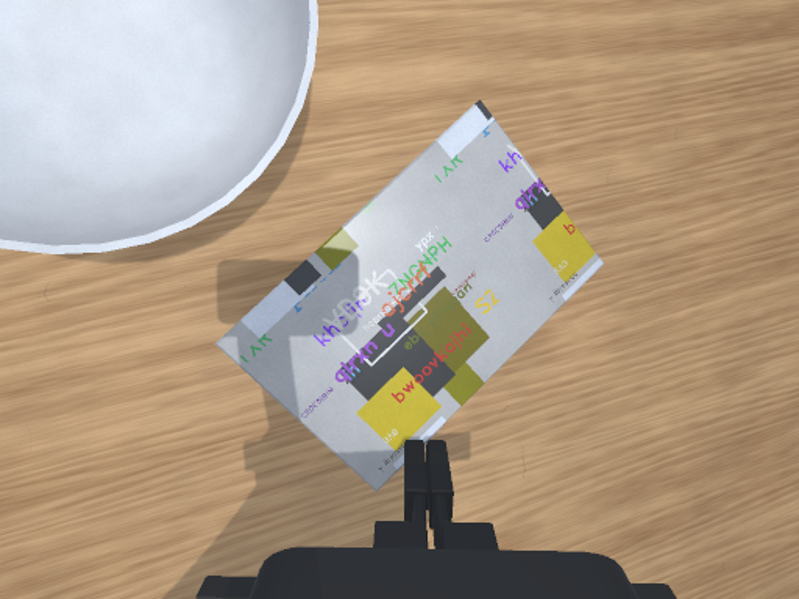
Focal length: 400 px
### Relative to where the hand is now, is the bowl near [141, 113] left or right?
left

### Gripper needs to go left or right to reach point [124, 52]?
left

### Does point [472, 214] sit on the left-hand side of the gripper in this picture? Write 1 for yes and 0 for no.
0

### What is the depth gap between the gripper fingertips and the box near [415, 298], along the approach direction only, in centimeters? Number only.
1.4

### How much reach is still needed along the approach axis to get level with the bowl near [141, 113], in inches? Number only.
3.0

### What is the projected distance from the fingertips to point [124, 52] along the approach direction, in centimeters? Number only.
8.1

